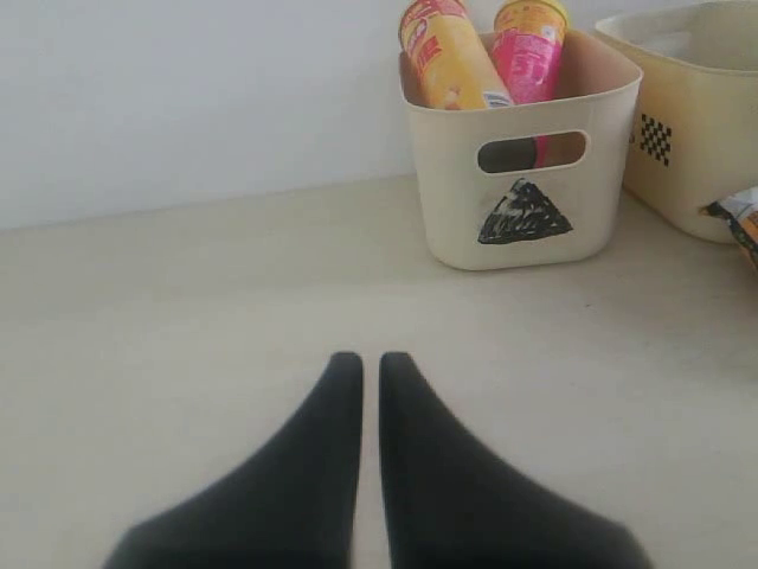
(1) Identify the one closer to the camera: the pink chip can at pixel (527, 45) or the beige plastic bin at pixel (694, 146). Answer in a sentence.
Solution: Between the pink chip can at pixel (527, 45) and the beige plastic bin at pixel (694, 146), the lens is nearest to the beige plastic bin.
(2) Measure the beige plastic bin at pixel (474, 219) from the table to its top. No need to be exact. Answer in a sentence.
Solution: In this pose, the height of the beige plastic bin at pixel (474, 219) is 143mm.
